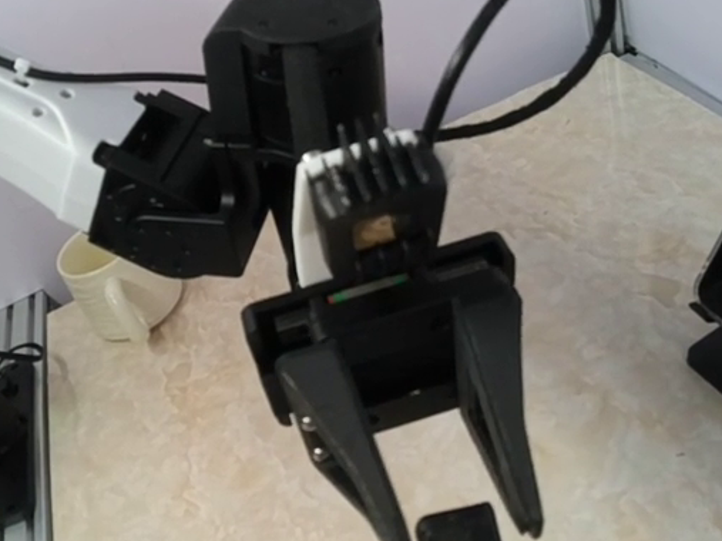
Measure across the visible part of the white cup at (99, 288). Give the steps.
Real size ≈ 11.1 cm
Opposite edges: (58, 269), (163, 319)
Size in pixels = √((163 − 58)² + (319 − 269)²) = 116 px
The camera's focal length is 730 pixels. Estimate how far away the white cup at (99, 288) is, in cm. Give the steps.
Depth = focal length × real size / size in pixels = 730 × 11.1 / 116 = 69.9 cm
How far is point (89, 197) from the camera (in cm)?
33.3
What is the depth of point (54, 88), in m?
0.336
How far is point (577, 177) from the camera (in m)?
0.637
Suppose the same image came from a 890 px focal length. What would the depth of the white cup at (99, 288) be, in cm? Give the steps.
Depth = focal length × real size / size in pixels = 890 × 11.1 / 116 = 85.2 cm
